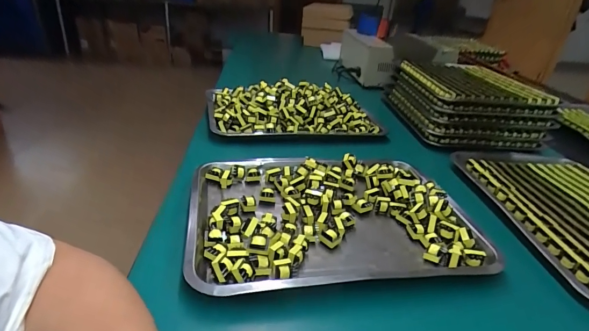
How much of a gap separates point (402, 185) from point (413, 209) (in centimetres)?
4.9

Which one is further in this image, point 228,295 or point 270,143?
point 270,143

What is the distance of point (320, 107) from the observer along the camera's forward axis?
79.6cm

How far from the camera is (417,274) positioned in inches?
15.55

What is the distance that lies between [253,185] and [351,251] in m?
0.191

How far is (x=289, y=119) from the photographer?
0.751 meters

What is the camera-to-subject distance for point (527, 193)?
587mm

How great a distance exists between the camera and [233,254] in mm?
401

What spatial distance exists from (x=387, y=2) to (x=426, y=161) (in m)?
0.874

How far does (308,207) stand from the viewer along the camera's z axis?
49.9 cm

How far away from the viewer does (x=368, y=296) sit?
1.237 ft

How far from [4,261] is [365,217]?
414mm

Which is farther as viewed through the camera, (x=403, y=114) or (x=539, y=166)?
(x=403, y=114)

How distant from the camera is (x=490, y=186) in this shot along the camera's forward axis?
60.8 cm

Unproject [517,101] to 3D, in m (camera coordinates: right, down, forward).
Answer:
(0.465, -0.134, 0.744)

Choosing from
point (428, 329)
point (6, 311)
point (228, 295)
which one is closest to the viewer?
point (6, 311)

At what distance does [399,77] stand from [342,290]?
78.7 cm

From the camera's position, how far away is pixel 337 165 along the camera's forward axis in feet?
2.019

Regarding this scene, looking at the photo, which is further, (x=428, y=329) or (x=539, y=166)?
(x=539, y=166)

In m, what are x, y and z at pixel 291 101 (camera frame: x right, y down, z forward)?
(-0.007, -0.142, 0.786)

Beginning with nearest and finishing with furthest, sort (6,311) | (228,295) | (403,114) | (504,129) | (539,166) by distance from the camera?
(6,311), (228,295), (539,166), (504,129), (403,114)

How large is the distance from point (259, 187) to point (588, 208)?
51.7 centimetres

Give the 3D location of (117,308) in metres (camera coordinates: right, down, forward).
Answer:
(-0.136, 0.110, 0.274)
